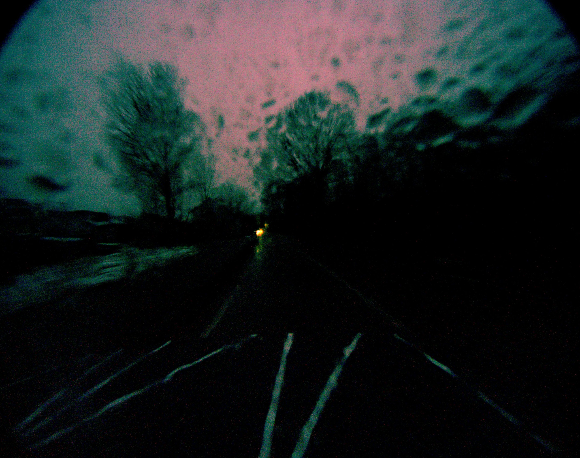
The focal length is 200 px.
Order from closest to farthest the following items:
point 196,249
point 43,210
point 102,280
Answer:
point 102,280, point 196,249, point 43,210

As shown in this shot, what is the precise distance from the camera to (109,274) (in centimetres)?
750

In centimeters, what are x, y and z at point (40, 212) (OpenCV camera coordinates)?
(-4343, -321, 3525)

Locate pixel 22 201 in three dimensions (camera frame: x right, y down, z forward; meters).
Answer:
(-42.90, -4.72, 32.58)

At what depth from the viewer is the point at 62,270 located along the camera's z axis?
703cm

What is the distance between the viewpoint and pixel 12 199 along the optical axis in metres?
32.1

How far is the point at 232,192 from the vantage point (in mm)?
43844

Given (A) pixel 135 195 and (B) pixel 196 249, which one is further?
(A) pixel 135 195

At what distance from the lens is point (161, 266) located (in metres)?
8.95

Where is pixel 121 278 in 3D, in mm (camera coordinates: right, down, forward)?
(-5702, 1588, 6851)

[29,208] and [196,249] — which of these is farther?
[29,208]

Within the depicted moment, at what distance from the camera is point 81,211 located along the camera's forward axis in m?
51.3

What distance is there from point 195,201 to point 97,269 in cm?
3920

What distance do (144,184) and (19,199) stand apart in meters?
32.5

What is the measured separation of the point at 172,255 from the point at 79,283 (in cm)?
705

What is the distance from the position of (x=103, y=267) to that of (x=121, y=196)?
10797mm

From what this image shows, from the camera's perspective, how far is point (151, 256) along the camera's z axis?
457 inches

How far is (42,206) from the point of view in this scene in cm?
3520

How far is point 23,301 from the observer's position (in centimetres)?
461

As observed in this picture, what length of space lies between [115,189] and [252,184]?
1453cm

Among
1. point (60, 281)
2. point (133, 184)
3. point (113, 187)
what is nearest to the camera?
point (60, 281)

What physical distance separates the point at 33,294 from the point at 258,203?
4246 centimetres

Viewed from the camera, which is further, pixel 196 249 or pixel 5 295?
pixel 196 249
